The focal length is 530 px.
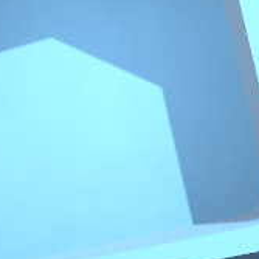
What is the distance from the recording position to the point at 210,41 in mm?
140

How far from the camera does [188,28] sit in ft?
0.462

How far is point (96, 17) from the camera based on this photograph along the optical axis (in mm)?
145

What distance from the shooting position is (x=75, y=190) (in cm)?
14.2

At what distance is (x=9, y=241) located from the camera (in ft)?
0.469

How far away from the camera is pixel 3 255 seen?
5.62 inches
